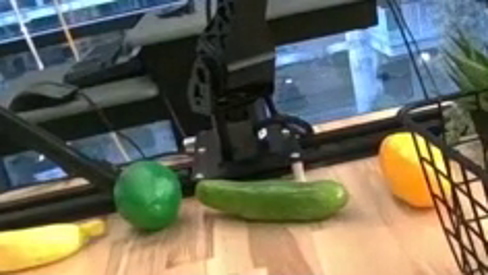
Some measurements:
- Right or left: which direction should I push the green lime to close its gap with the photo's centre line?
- right
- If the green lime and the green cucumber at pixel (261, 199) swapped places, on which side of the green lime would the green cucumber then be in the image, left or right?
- left
